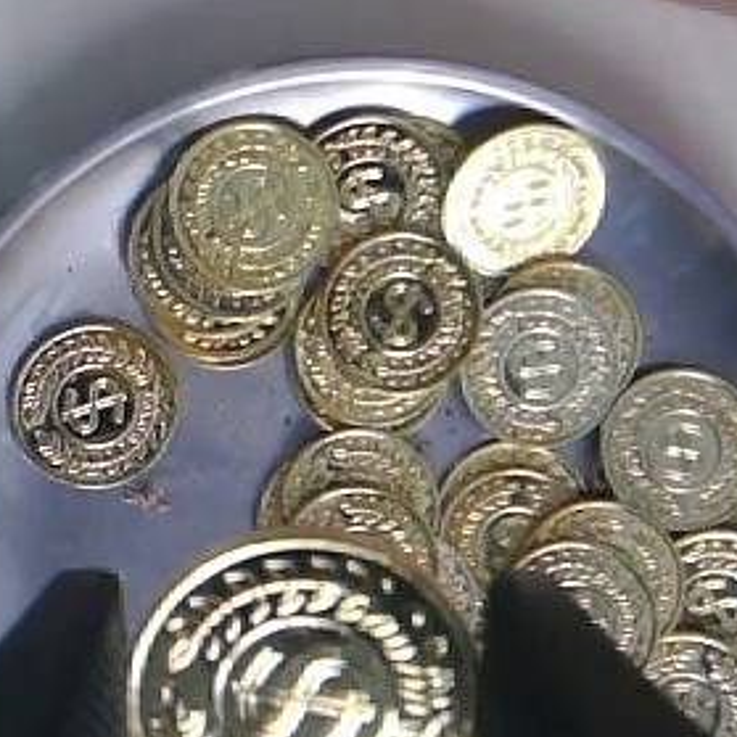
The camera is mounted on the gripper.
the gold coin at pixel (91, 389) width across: 3 centimetres
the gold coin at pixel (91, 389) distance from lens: 26 centimetres
